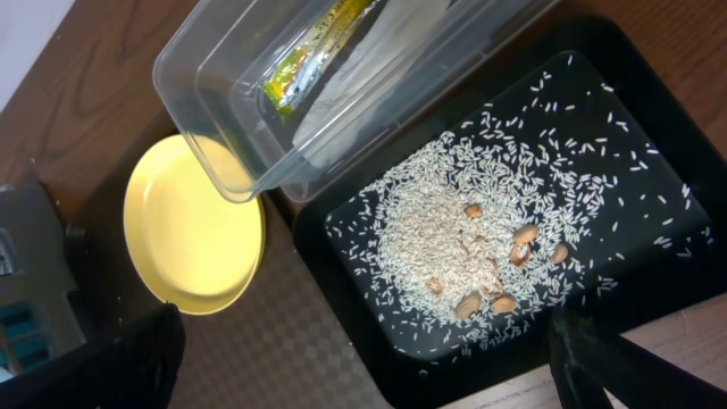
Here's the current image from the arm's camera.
- Which way, right or left, should the robot turn its wrist to bring the black tray at pixel (650, 297) to the middle of the picture?
- Right
- Suppose the picture is rotated 270 degrees clockwise. Is the yellow plate at pixel (195, 233) then in the bottom or top half?
- Bottom
- If arms enter from the left and right edges of the photo and the nearer arm always does the grasp, should the right arm take the black tray at pixel (650, 297)?
- Yes
- Measuring x from the photo's centre, increasing to the left, is the yellow plate at pixel (195, 233)'s horizontal error positive or negative?
- Positive
